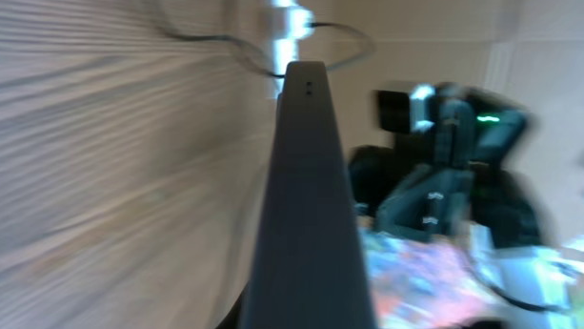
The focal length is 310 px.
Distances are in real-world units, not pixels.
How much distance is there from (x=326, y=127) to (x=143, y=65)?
0.824 feet

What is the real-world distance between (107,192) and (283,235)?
25.4 cm

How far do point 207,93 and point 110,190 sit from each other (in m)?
0.16

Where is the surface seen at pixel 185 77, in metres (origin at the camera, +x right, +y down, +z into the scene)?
(-0.117, -0.095, 0.335)

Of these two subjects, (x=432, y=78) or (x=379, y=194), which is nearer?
(x=379, y=194)

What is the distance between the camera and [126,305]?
0.967ft

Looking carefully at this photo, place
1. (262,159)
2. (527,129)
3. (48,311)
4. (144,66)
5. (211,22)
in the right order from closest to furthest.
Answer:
(48,311) < (144,66) < (527,129) < (211,22) < (262,159)

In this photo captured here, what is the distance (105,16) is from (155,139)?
11.4 cm

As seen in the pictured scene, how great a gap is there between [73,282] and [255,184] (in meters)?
0.32

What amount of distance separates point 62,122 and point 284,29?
1.184ft

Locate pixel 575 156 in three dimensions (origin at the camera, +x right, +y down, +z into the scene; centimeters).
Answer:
(71.4, -1.9, 78.2)

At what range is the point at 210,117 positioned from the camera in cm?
38.6

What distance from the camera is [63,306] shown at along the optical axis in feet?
0.77

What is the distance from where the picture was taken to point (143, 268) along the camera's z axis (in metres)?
0.31

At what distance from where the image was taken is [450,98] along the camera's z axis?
0.916ft

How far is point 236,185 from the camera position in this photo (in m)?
0.47

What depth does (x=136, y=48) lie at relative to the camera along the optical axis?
0.889 ft

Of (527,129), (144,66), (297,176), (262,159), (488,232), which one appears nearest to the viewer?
(297,176)

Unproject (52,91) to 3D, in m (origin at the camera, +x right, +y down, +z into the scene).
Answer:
(-0.166, -0.051, 0.211)

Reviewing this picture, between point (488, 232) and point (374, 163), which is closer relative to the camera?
point (374, 163)

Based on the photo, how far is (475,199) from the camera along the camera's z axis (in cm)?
32.5

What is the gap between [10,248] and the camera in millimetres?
198

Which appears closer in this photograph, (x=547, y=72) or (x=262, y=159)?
(x=262, y=159)
